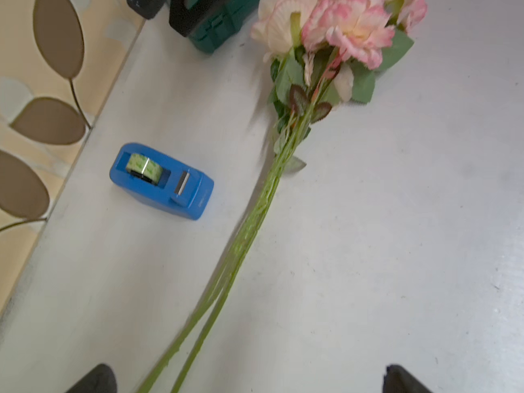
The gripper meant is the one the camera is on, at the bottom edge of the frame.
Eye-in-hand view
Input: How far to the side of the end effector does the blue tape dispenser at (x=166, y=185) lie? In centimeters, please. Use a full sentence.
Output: With respect to the gripper tips, the lateral displacement of the blue tape dispenser at (x=166, y=185) is 9.5 cm left.
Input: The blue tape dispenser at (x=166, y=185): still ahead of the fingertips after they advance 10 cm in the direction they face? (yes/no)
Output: yes
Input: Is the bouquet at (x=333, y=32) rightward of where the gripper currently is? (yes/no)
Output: yes
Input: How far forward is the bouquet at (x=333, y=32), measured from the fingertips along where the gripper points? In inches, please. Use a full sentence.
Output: Depth-wise, along the approach, the bouquet at (x=333, y=32) lies in front of the fingers by 8.3 in.
